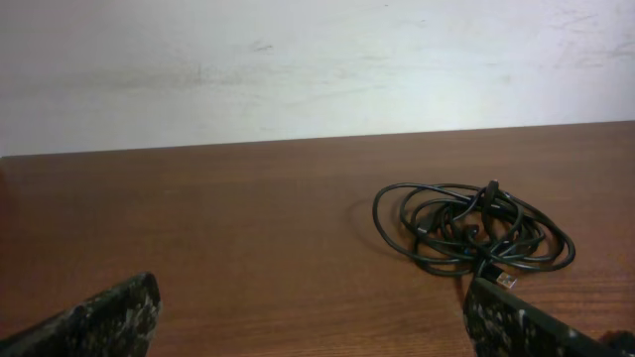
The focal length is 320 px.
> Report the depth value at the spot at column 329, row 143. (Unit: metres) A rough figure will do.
Around 0.61 metres.
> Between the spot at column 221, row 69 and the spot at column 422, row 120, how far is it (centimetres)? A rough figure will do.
Around 39 centimetres.
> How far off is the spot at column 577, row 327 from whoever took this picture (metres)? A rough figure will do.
The depth is 0.27 metres.
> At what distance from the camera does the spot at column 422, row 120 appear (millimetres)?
I'd say 629 millimetres.
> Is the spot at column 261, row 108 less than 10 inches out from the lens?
No
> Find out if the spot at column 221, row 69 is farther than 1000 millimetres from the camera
No
